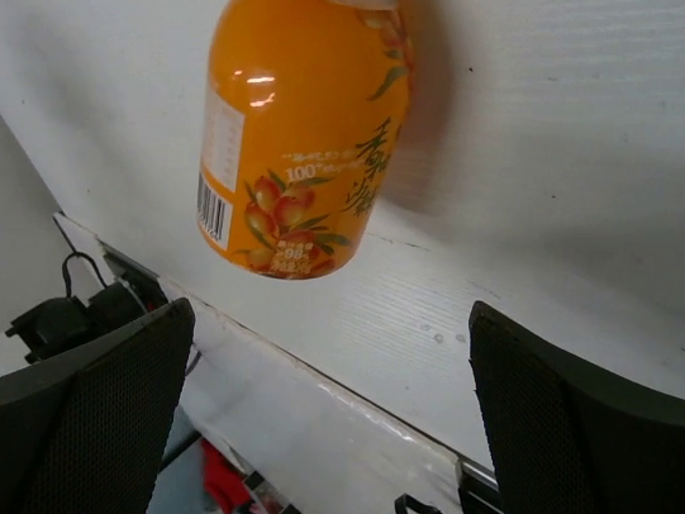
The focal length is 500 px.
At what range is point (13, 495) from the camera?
0.072 m

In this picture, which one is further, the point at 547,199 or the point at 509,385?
the point at 547,199

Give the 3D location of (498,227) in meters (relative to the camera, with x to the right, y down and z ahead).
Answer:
(0.057, -0.011, 0.181)

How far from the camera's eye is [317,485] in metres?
0.640

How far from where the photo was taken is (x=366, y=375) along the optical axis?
0.338 meters

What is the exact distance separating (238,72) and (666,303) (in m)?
0.144

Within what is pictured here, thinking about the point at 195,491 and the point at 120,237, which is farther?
the point at 195,491

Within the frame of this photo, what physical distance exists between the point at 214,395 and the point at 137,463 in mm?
705

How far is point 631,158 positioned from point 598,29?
3.6cm

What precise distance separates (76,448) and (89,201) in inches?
24.41

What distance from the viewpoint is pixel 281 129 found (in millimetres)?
137

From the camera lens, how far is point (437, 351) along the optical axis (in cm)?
25.8

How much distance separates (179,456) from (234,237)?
5.061 metres

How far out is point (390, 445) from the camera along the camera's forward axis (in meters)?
0.366

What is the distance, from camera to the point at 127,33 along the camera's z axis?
0.979 ft

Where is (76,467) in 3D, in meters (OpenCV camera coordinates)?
(-0.047, 0.037, 0.088)

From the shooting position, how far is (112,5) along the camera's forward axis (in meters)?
0.293

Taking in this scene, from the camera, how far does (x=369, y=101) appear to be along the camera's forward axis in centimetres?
13.6

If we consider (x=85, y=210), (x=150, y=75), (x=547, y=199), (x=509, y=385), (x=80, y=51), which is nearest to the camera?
(x=509, y=385)

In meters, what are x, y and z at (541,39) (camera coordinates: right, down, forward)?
(0.054, -0.059, 0.132)

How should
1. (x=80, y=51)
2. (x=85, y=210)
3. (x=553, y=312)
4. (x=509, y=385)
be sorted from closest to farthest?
(x=509, y=385) → (x=553, y=312) → (x=80, y=51) → (x=85, y=210)

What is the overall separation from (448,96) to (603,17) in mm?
54

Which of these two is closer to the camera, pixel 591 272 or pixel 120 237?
pixel 591 272
